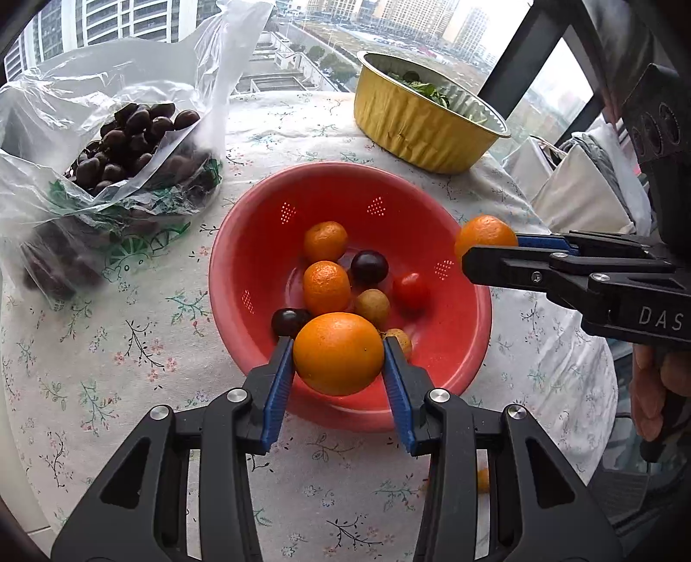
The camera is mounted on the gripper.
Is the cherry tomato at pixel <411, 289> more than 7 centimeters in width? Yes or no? no
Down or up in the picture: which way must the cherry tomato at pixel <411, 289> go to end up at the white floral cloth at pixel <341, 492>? down
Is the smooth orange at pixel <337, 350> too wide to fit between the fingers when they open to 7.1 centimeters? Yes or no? no
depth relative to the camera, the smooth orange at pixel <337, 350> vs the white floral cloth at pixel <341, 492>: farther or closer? closer
